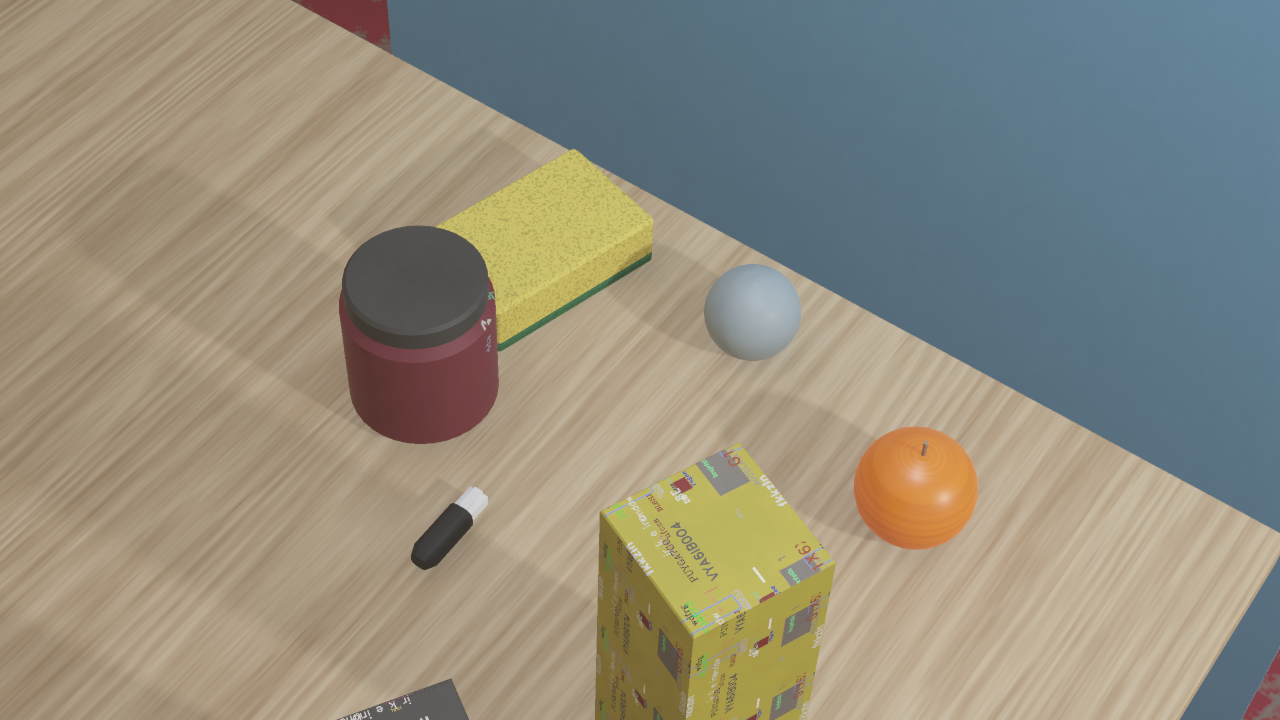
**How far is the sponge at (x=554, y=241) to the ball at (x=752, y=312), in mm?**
My estimate is 125mm.

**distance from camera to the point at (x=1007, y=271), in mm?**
Depth: 1595mm.

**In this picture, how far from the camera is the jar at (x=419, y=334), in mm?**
It's about 1022mm away.

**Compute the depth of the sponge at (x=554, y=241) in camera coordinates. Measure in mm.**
I'd estimate 1143mm.

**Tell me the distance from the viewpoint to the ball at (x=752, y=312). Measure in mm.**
It's 1098mm away.

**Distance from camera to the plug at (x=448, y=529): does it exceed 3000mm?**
No

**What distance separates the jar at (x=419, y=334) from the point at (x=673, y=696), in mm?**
About 261mm.

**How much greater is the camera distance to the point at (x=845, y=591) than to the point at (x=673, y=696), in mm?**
Estimated 192mm.

